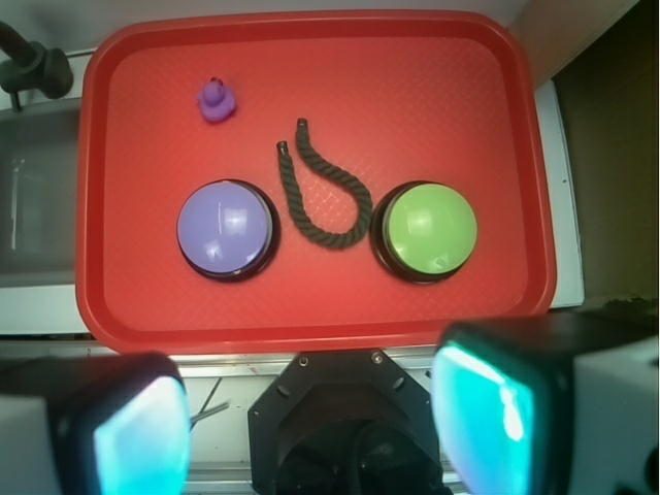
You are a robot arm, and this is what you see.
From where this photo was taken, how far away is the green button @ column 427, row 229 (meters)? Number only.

0.262

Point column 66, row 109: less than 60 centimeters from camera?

Yes.

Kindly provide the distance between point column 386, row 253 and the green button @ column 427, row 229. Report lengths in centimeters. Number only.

3.8

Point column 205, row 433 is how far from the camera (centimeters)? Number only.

28.1

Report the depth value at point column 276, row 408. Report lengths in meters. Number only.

0.257

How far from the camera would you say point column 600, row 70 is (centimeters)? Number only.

25.6

